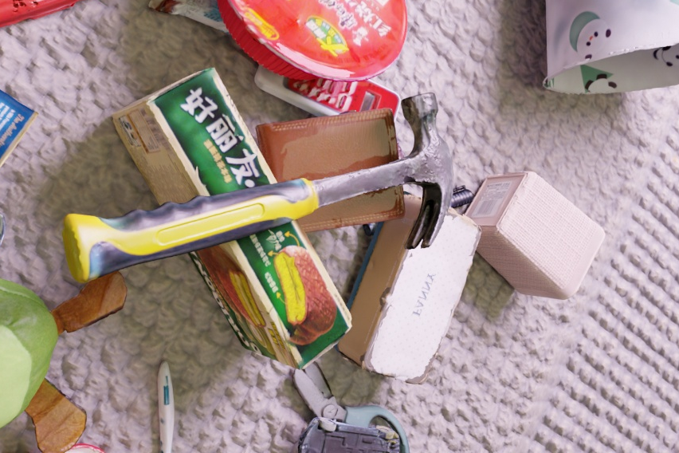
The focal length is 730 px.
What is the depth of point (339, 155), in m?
0.63
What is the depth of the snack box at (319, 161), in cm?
68.6
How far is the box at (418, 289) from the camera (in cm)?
69.6
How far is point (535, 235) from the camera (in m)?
0.71
